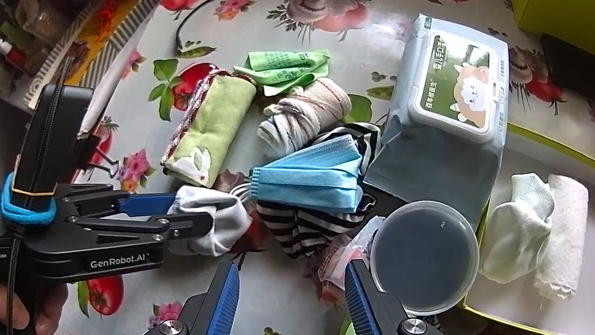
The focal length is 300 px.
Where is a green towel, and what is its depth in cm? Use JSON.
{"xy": [275, 71], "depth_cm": 28.2}
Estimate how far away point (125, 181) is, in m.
0.318
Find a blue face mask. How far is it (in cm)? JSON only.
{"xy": [318, 176], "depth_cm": 21.1}
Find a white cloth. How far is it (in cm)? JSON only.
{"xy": [513, 245], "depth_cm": 16.2}
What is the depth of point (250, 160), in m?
0.283
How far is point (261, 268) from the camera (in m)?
0.252
